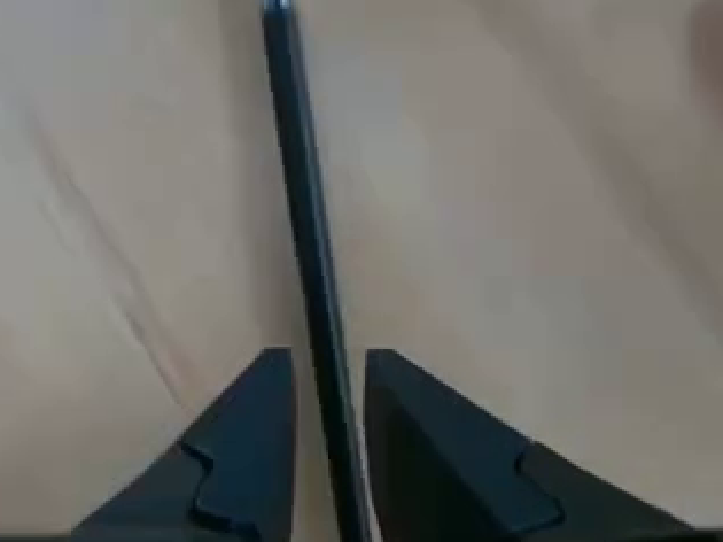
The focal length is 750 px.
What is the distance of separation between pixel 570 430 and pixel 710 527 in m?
0.028

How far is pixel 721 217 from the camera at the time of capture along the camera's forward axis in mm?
134

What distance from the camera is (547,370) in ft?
0.430

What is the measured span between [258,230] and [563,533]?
0.260 ft

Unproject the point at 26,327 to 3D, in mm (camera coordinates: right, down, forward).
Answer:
(-59, 10, 124)

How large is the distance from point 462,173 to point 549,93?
0.067 ft

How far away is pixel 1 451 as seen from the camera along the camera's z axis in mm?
124

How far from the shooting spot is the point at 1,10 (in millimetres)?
125

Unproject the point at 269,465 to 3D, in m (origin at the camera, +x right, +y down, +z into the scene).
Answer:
(-0.009, 0.018, 0.071)

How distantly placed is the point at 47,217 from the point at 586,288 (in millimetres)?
94

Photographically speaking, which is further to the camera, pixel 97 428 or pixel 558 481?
pixel 97 428

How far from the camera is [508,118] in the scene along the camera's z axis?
131 mm

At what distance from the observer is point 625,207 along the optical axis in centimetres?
13.2

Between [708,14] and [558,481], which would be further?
[708,14]

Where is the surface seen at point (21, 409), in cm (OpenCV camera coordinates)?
(-5.9, 2.4, 12.4)

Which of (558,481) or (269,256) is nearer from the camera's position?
(558,481)

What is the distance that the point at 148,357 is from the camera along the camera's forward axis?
126 mm

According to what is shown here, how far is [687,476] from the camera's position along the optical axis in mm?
132

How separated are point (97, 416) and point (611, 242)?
93 mm

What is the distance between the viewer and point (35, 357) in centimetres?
12.5

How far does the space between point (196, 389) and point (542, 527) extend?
77 mm
